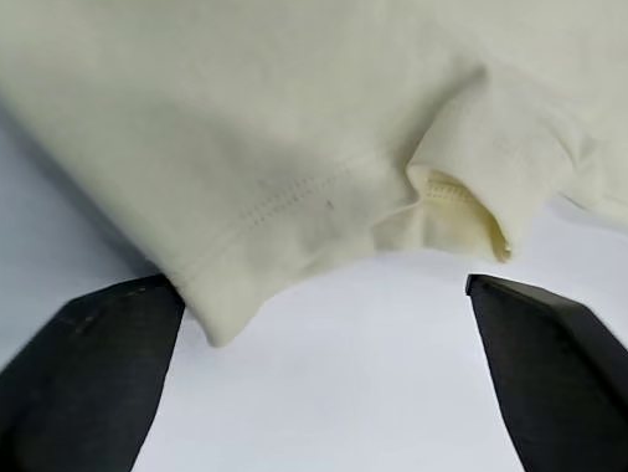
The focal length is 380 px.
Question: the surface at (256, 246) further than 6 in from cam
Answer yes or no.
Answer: no

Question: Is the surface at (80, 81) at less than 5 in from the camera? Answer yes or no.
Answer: yes

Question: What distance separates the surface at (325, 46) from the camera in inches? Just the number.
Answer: 3.6

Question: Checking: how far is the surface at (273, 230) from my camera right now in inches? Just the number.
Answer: 3.6

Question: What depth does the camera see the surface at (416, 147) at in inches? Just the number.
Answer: 3.9

